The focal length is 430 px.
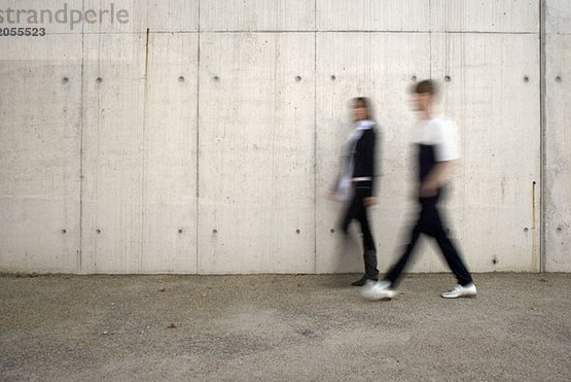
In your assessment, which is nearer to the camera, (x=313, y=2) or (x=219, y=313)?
(x=219, y=313)

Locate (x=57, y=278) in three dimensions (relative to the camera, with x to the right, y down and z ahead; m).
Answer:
(-2.56, 0.98, 4.87)

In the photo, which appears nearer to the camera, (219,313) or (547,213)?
(219,313)

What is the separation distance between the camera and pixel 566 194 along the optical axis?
4.99 meters

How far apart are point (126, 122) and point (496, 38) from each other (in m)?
4.36

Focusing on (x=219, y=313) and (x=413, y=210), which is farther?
(x=413, y=210)

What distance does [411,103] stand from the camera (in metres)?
4.95

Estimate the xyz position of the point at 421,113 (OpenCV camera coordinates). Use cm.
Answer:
(123, -70, 395)

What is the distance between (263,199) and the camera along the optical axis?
498cm

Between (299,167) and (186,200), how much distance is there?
1.35 metres

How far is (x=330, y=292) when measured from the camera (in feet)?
13.9

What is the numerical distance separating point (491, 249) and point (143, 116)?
426cm

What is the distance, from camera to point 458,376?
2437 mm

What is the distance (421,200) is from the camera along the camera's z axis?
3.85 metres

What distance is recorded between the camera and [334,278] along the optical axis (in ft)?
15.7

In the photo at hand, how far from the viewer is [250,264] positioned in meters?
4.98

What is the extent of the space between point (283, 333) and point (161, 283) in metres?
1.95

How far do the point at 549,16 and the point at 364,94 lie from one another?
2.32m

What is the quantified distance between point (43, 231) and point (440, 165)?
4.37m

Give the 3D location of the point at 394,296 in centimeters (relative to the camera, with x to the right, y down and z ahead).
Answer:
(101, 97, 403)

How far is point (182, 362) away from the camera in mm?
2675
